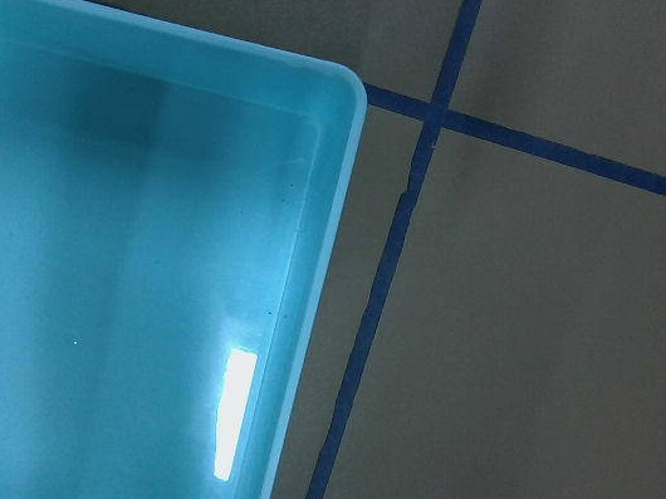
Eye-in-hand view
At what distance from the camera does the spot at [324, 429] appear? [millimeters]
347
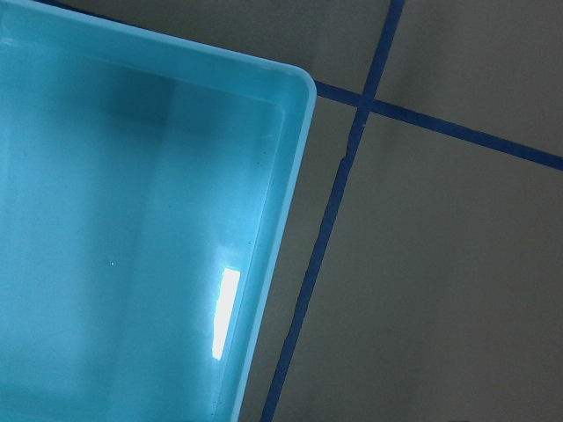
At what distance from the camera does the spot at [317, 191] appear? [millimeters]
332
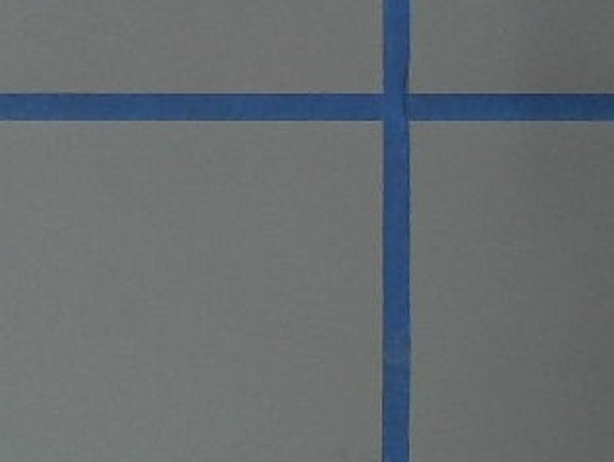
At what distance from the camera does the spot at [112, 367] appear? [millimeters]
331
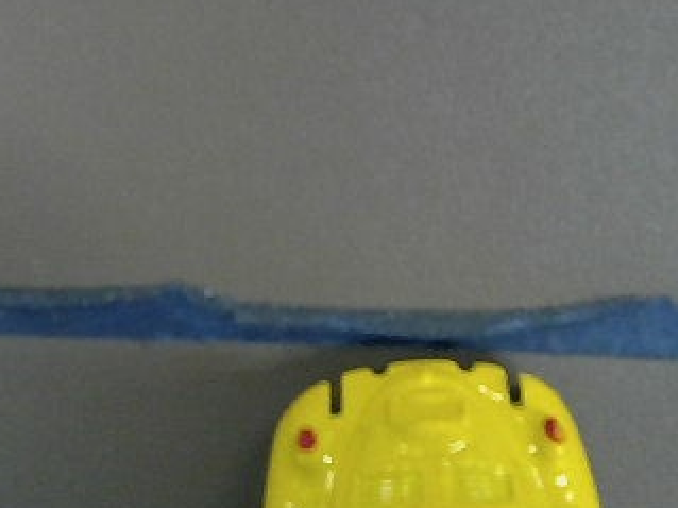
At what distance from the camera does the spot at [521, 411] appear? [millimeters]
134
